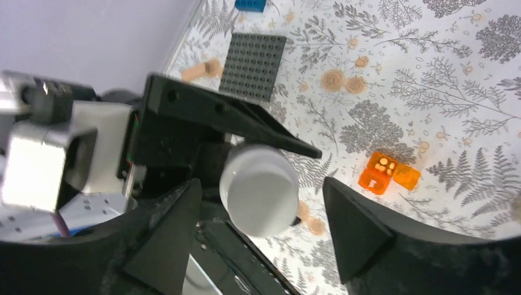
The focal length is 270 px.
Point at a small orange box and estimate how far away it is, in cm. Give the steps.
Position in the image: (373, 180)
Edge pixels: (369, 190), (379, 171)
Size in the image = sqrt((379 - 369)^2 + (190 - 171)^2) = 21 px
Real size ≈ 3.1 cm
Distance from the camera = focal length * real size / size in the image = 270 * 3.1 / 21 = 39.9 cm
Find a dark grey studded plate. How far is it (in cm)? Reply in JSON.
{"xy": [252, 64], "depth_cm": 53.4}
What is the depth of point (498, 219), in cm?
34.3
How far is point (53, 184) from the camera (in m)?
0.125
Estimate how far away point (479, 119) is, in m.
0.357
